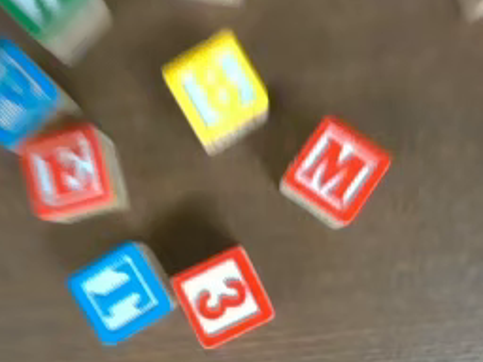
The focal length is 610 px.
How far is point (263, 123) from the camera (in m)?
0.26
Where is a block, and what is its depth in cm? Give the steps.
Pixel: (340, 164)
Edges: (310, 210), (361, 135)
Apparent span = √((361 - 310)² + (210 - 135)²) = 91 px
Real span ≈ 3.4 cm
Distance from the camera = focal length · real span / apparent span = 610 · 3.4 / 91 = 22.8 cm
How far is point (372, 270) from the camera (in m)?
0.26
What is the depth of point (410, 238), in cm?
26.0
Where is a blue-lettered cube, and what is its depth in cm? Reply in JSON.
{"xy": [4, 91], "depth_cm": 23.3}
